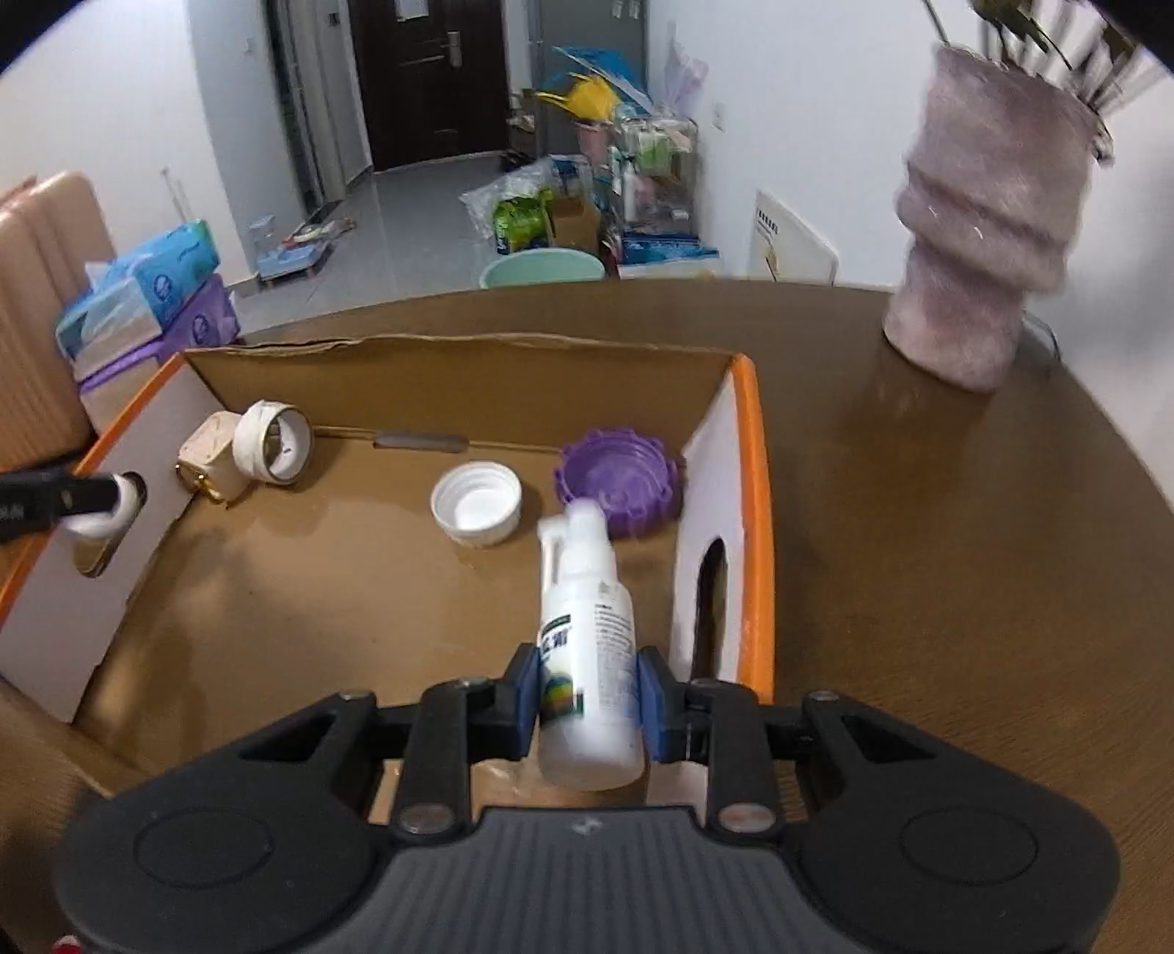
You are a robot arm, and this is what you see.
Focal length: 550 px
> Moving the fuzzy pink vase away from the photo's centre by pulling: which side is the puller on, left or right?
right
> A pointer held at the cream square jar should indicate the purple lid. Which way in the image does it aim horizontally, left or right?
right
> Suppose someone rolled the cream square jar directly at the purple lid. Would it head toward the left or right of the photo?
right
> If this photo were rotated 180 degrees, which would then sit nearer the bottom edge, the purple lid or the white spray bottle at (588, 646)?
the purple lid
> Scanning the photo from top to bottom, do you reach the purple lid after the white spray bottle at (588, 646)?
no
> Which direction, right or left in the image, do you nudge the white tape roll to move it nearer the fuzzy pink vase?
right
